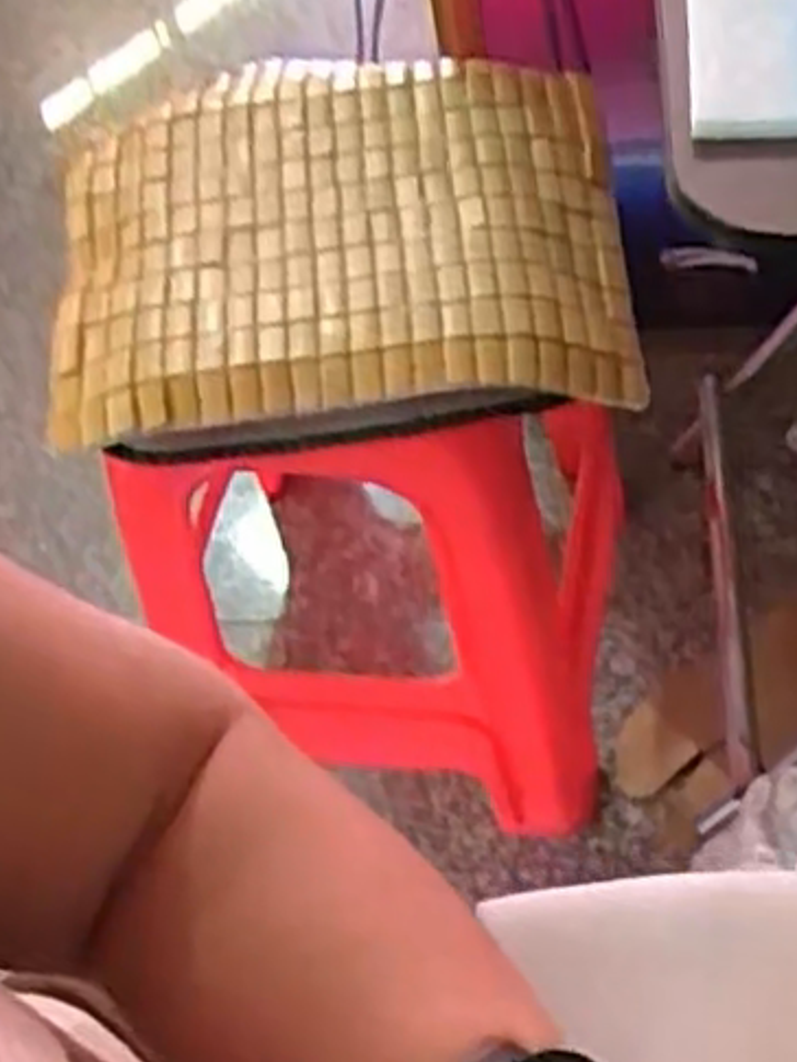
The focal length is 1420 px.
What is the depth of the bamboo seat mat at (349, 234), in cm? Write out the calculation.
Endpoints: (59, 296), (620, 230)
Physical size ≈ 37.0 cm
Size in the image = √((620 − 59)² + (296 − 230)²) = 565 px
Depth = focal length × physical size / size in the image = 1420 × 37.0 / 565 = 93.0 cm
